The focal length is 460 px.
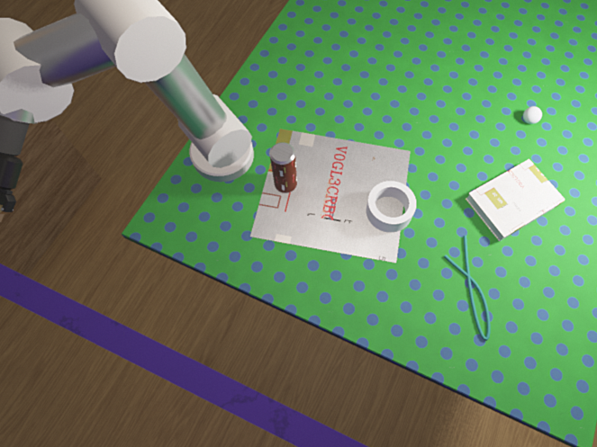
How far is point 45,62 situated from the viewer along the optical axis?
70.2 cm

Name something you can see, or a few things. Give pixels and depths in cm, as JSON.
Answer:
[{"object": "can", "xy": [284, 167], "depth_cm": 95.0}, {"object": "ball", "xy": [532, 115], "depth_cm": 108.5}]

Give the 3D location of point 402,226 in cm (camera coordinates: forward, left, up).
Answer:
(98.6, -22.8, -0.6)

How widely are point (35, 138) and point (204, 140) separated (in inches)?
42.02

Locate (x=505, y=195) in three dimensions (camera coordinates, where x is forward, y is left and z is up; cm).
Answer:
(100.6, -47.3, 6.3)

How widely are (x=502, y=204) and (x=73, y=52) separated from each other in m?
0.867

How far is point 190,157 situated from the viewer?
42.00 inches

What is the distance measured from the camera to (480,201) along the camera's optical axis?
100.2 cm

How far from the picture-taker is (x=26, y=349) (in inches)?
72.52

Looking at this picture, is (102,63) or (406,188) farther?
(406,188)

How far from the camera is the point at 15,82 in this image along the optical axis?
2.302ft

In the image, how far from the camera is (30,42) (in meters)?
0.700

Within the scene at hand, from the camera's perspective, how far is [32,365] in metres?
1.816

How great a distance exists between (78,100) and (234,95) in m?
1.493

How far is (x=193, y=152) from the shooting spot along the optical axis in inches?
42.04

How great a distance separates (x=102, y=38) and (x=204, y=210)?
0.453 meters

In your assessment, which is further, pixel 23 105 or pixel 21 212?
pixel 21 212

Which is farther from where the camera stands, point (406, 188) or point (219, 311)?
point (219, 311)
